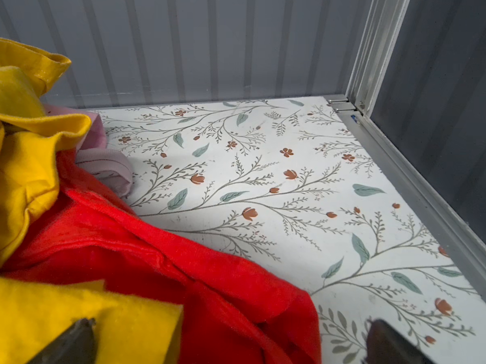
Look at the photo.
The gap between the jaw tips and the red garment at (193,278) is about 0.06 meters.
